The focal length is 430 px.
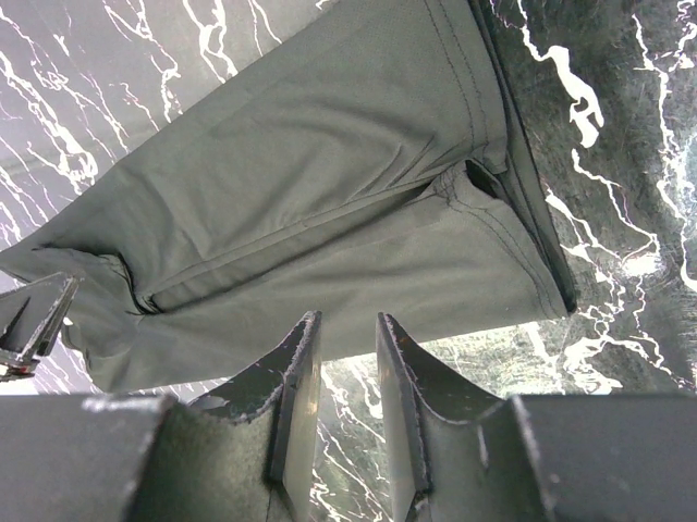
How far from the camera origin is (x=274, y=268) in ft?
1.15

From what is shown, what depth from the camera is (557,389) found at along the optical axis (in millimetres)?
297

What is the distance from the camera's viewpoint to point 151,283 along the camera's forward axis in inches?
16.61

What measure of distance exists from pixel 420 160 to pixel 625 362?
0.594 ft

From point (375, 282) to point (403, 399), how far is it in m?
0.23

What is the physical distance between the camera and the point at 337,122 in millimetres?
266

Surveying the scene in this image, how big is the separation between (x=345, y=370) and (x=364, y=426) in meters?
0.07

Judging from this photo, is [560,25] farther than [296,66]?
No

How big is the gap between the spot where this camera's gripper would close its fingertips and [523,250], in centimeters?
14.7

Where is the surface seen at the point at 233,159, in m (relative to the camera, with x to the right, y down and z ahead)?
(-0.088, -0.078, 0.312)

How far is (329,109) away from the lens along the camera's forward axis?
0.26 meters

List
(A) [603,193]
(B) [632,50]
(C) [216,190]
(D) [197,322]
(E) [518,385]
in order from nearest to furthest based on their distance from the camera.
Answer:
1. (B) [632,50]
2. (A) [603,193]
3. (E) [518,385]
4. (C) [216,190]
5. (D) [197,322]

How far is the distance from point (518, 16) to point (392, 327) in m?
0.17

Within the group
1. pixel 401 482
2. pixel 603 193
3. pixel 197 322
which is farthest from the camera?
pixel 197 322

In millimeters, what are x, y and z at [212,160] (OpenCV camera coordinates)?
(-105, -79, 320)

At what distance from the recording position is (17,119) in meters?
0.39

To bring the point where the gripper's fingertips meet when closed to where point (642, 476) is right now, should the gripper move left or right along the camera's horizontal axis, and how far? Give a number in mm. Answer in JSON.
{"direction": "right", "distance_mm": 22}

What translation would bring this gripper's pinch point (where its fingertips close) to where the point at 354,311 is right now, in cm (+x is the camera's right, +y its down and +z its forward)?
(0.3, 1.7, 18.7)

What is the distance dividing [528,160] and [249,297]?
0.824ft

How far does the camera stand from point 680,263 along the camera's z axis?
0.739ft

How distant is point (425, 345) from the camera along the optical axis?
0.33 meters

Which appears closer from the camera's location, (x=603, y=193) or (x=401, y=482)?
(x=401, y=482)

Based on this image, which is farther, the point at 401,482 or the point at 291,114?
the point at 291,114

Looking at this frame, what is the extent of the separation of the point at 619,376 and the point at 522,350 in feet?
0.20

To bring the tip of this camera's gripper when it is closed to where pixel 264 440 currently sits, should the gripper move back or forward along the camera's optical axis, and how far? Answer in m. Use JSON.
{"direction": "back", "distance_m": 0.093}

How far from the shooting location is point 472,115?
229mm

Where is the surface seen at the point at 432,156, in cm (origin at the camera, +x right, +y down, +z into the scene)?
(4.6, -6.4, 24.8)
